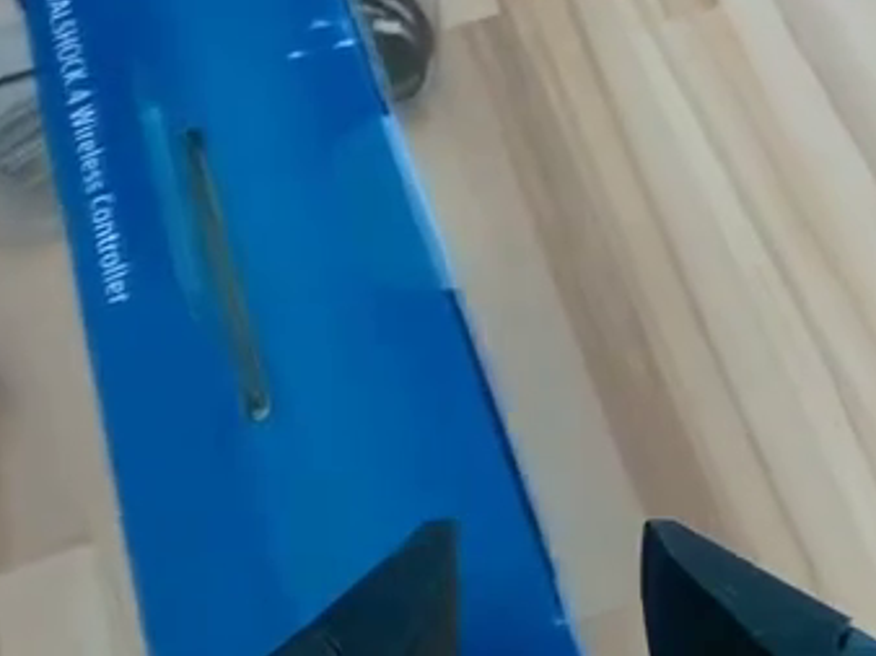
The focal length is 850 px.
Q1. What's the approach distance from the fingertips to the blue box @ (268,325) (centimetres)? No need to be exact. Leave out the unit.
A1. 4

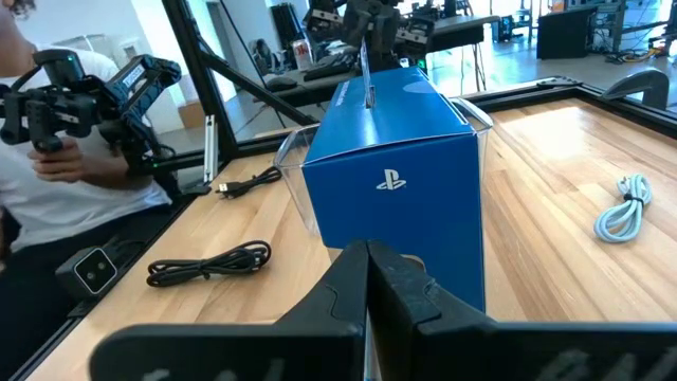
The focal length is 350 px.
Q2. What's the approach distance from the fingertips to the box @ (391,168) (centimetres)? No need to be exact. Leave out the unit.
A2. 2

